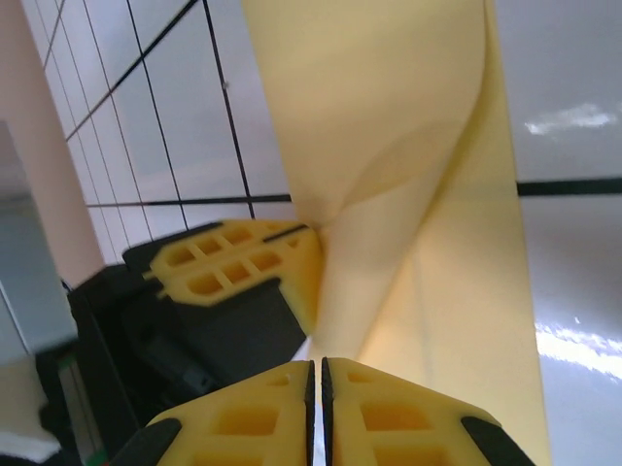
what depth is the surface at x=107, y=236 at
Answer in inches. Maybe 21.1 inches.
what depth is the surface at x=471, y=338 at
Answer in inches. Maybe 4.7 inches.
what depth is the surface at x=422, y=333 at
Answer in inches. Maybe 5.3 inches.
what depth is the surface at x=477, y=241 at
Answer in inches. Maybe 4.3 inches.
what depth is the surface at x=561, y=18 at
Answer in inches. Maybe 3.1 inches.
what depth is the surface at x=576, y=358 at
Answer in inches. Maybe 3.8 inches.
